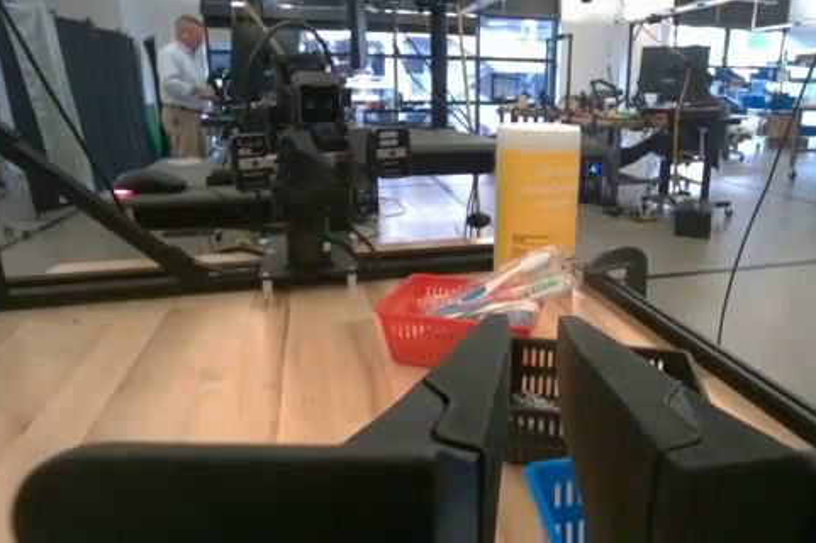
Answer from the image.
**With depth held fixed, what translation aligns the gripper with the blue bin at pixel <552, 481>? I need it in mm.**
right: 23 millimeters; down: 171 millimeters

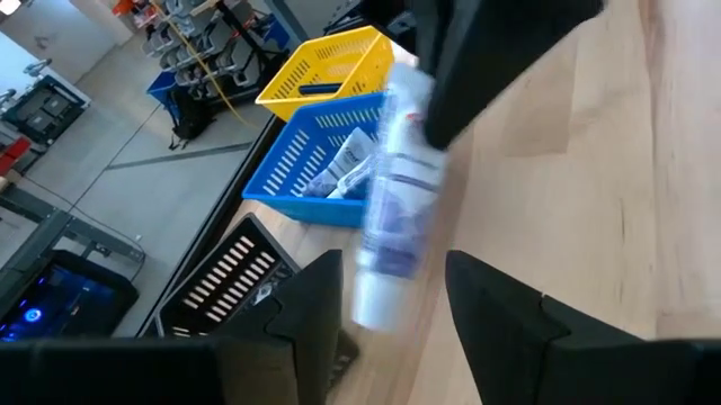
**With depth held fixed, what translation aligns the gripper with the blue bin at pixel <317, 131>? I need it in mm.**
left: 58 millimeters; up: 1 millimeter

